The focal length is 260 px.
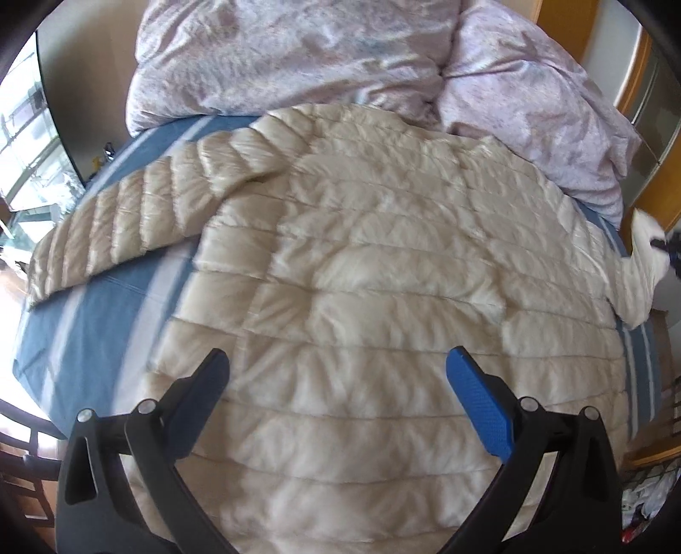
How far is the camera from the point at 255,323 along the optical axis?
0.568ft

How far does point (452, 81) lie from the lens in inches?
13.47

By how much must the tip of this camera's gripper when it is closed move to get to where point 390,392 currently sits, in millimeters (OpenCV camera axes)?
(33, 38, 25)

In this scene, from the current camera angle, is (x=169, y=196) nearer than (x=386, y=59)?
Yes

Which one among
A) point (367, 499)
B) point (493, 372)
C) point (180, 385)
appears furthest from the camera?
point (493, 372)

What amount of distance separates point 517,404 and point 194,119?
0.575 m

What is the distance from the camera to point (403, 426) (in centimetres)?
14.5

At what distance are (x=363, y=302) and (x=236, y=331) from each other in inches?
3.63

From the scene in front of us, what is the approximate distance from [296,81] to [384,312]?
388 mm

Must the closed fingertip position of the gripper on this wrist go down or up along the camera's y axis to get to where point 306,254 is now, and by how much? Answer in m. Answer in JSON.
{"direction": "up", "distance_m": 0.054}

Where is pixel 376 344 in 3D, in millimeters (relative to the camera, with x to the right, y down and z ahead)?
(25, 44, 171)

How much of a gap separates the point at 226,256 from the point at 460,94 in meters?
0.456

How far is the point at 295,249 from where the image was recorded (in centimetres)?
20.9

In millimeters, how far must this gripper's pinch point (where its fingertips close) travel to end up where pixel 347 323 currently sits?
47

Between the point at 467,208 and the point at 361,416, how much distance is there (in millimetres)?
241

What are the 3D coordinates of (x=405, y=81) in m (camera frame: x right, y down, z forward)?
(0.109, -0.322, 0.331)

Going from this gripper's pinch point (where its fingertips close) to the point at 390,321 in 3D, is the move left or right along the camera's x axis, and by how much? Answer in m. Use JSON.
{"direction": "right", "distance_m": 0.036}

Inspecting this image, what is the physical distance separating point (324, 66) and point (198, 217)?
32.9cm

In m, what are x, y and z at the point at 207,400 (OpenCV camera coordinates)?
(-0.049, 0.045, 0.081)

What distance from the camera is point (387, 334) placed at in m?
0.175

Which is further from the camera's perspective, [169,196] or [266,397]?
[169,196]

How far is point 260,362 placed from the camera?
160 millimetres

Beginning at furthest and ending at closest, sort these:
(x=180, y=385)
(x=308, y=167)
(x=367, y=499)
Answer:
1. (x=308, y=167)
2. (x=367, y=499)
3. (x=180, y=385)

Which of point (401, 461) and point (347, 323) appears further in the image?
point (347, 323)

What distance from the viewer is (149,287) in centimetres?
20.2

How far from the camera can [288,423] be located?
141mm

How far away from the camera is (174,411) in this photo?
60 millimetres
